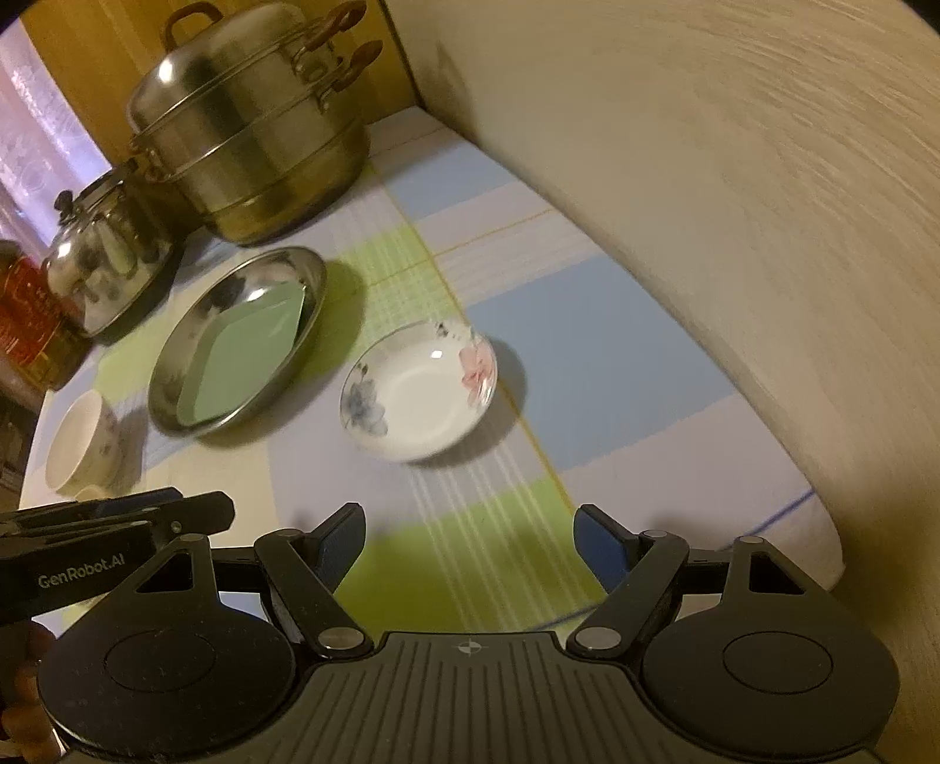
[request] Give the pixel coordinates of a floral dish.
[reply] <420, 400>
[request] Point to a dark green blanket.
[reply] This image doesn't seem to have a dark green blanket in it.
